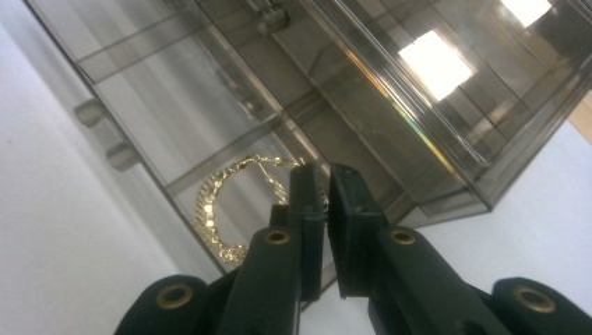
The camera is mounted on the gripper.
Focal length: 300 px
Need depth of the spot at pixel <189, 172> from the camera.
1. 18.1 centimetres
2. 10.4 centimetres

1. 18.1 centimetres

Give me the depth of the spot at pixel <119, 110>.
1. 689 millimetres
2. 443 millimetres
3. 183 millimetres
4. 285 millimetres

3. 183 millimetres

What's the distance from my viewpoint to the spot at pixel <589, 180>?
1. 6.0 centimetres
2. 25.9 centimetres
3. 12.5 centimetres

2. 25.9 centimetres

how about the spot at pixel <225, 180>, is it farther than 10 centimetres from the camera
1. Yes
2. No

1. Yes

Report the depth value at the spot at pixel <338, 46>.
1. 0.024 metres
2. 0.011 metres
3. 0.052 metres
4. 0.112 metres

4. 0.112 metres

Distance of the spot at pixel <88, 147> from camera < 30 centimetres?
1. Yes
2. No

1. Yes

